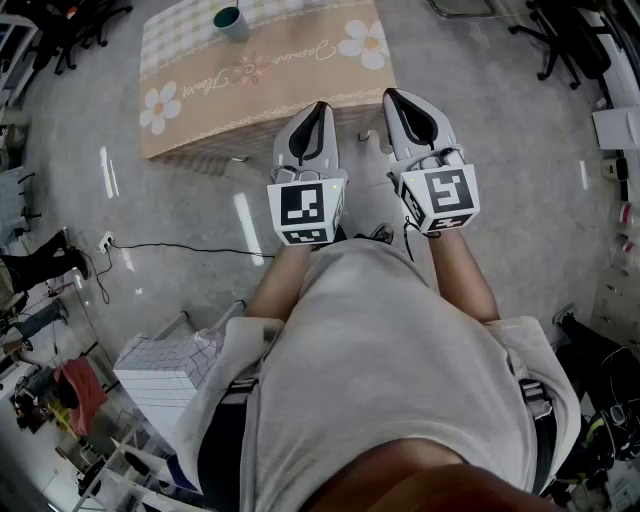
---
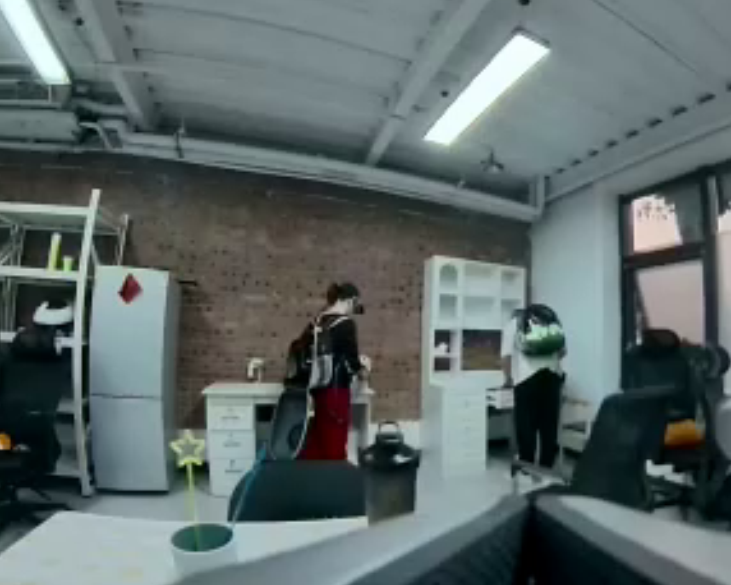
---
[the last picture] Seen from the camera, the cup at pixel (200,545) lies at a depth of 0.5 metres.
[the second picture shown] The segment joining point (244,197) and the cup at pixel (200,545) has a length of 3.4 metres.
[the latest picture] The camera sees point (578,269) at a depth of 3.2 metres.
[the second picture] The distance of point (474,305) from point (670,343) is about 1.9 metres.
